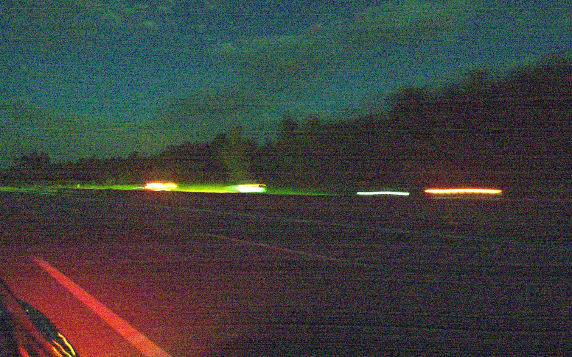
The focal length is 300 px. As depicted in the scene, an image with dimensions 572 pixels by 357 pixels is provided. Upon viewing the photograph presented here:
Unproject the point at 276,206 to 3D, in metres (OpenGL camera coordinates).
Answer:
(-0.24, -1.25, -13.11)

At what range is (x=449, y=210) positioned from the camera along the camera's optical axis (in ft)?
28.4

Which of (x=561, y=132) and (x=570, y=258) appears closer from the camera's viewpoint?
(x=570, y=258)

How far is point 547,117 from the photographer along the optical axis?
78.0ft

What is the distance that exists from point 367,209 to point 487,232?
3.49 m

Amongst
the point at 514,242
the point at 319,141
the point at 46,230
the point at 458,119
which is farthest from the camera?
the point at 319,141

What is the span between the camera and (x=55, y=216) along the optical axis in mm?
13713

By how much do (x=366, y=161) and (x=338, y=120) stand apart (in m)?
6.18

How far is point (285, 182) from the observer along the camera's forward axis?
1642 inches

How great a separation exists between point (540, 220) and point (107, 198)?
93.7 feet

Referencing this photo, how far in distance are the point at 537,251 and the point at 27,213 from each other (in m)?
21.1

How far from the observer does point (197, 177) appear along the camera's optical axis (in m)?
69.2

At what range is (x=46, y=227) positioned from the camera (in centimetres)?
1030

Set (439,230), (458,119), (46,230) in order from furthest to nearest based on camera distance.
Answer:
(458,119) > (46,230) > (439,230)

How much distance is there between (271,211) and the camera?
1310 centimetres

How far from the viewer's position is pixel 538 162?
26.2 meters

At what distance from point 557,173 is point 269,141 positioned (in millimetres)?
53878

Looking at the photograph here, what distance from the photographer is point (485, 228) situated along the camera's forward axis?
7.95m

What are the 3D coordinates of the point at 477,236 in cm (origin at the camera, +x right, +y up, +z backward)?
(494, -144, -748)

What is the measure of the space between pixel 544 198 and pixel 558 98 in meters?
20.7

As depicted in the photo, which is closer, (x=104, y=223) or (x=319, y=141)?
(x=104, y=223)

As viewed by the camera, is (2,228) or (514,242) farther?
(2,228)

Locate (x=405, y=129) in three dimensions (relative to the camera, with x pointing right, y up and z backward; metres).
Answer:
(12.25, 4.66, -29.51)
